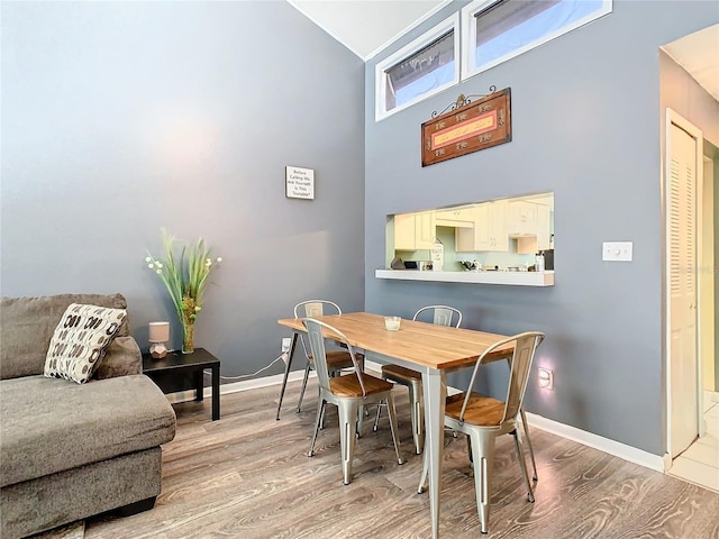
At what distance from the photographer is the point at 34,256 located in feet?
9.15

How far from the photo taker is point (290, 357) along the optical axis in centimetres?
296

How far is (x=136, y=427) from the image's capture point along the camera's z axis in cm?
180

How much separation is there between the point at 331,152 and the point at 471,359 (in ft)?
9.95

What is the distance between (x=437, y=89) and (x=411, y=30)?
810 mm

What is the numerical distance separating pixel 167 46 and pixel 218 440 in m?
3.14

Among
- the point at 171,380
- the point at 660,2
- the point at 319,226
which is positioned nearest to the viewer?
the point at 660,2

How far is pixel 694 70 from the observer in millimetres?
2430

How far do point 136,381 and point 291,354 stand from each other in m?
1.06

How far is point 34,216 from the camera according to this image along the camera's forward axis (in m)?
2.78

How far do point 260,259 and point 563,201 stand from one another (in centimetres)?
260

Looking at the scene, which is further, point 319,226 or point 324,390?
point 319,226

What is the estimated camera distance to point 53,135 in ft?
9.29

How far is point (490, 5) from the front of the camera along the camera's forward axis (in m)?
3.09

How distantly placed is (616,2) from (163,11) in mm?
3317

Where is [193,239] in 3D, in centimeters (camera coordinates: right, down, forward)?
(-144, -26, 339)

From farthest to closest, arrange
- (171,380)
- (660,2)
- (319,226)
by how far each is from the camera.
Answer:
(319,226) → (171,380) → (660,2)

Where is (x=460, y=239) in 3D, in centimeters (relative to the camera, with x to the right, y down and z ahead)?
(125, -37, 486)

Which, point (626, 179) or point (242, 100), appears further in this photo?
point (242, 100)

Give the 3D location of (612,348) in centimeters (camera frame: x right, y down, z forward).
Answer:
(153, 48, 235)

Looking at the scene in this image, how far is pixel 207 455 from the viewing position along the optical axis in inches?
93.4

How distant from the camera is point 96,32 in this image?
2973 millimetres

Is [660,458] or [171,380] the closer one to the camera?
[660,458]
